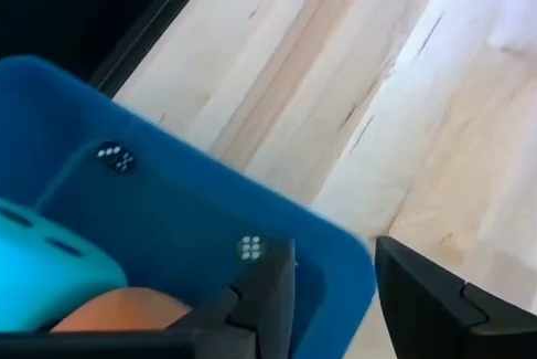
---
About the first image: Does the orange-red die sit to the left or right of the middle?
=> left
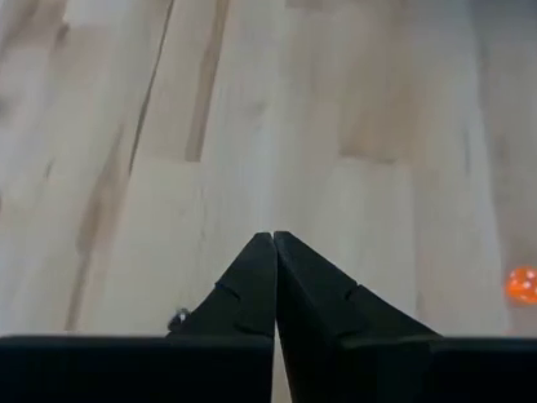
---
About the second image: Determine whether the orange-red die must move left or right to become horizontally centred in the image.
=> left
